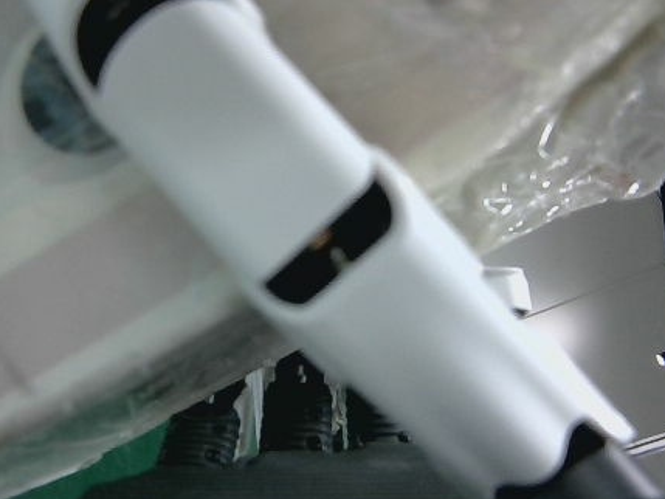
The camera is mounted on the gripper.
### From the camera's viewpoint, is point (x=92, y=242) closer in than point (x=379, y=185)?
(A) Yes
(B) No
B

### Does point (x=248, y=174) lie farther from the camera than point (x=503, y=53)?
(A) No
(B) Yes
A

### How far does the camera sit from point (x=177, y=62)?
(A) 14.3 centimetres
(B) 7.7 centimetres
B

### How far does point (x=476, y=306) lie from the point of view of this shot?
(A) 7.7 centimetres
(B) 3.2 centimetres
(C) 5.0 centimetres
A

